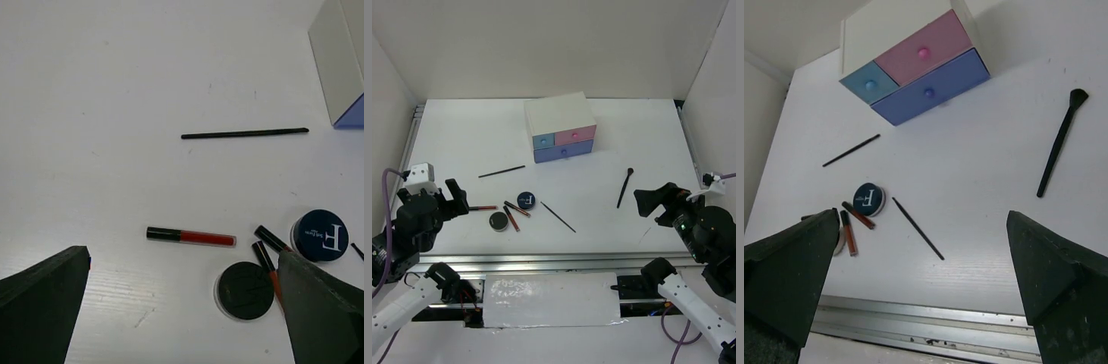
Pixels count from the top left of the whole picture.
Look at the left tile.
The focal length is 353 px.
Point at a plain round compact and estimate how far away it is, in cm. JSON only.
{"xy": [244, 292], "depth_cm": 37.4}
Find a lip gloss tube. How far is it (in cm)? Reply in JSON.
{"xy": [191, 237], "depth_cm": 40.4}
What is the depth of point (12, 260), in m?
0.373
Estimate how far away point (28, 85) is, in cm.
43.9
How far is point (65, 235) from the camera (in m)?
0.390
